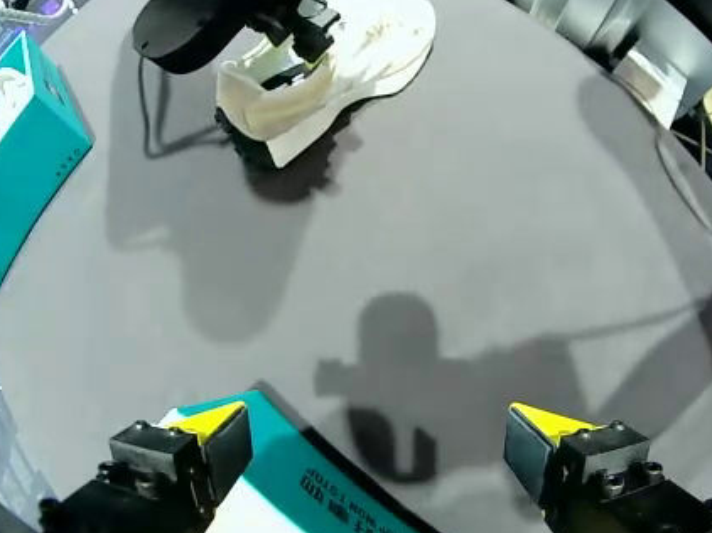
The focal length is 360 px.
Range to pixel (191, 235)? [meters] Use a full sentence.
From the lens, pixel (191, 235) is about 0.342 meters away.
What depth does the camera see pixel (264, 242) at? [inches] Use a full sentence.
The distance from the camera to pixel (264, 242) is 13.2 inches.
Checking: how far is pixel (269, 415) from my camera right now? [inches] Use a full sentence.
Pixel (269, 415) lies at roughly 10.6 inches from the camera.
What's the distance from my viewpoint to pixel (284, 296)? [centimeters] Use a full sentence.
The distance between the lens and pixel (284, 296) is 32.1 centimeters.
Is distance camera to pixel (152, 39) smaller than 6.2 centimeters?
no
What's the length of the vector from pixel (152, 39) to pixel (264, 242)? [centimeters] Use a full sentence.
The direct distance between pixel (152, 39) and pixel (264, 242) works out to 21.5 centimeters.
